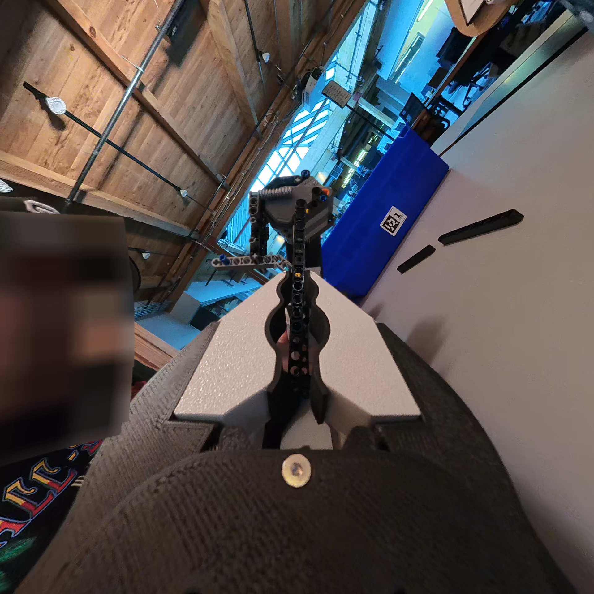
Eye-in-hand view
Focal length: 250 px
I'd like the distance from the camera to point 471,108.
(A) 137 mm
(B) 280 mm
(C) 570 mm
(C) 570 mm
From the camera, how far is point 161,337?
(A) 2633 mm
(B) 4696 mm
(B) 4696 mm
which of point 91,454 and point 169,387 does the camera see from farther away
(A) point 91,454
(B) point 169,387
(A) point 91,454
Which is closest to the camera between point 41,164 and point 252,30?
(A) point 252,30
(B) point 41,164
(B) point 41,164
What's the camera's distance to point 515,141?
(A) 408 mm
(B) 257 mm
(C) 161 mm
(B) 257 mm
How far are point 515,141 and point 252,30 from each other?
(A) 3096 mm
(B) 13638 mm
(C) 8319 mm
(D) 5075 mm
(D) 5075 mm
